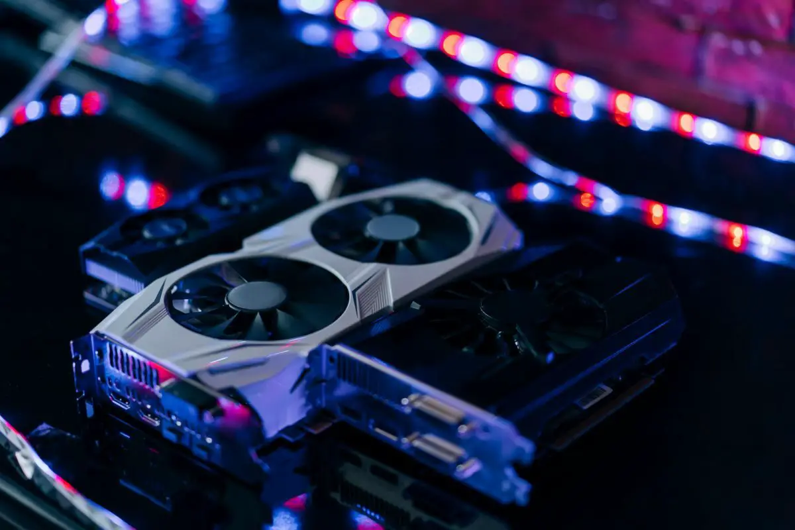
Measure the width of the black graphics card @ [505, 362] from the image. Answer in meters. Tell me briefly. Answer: Around 0.111 metres across.
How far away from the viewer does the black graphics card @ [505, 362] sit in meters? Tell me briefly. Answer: Roughly 0.703 metres.
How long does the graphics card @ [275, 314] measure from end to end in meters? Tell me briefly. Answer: Somewhere around 0.223 metres.
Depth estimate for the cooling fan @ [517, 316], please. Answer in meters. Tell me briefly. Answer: Roughly 0.737 metres.
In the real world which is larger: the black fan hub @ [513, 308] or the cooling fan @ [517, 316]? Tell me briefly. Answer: The cooling fan is the bigger object.
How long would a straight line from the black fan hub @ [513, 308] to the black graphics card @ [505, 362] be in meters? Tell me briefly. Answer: I get 0.048 metres.
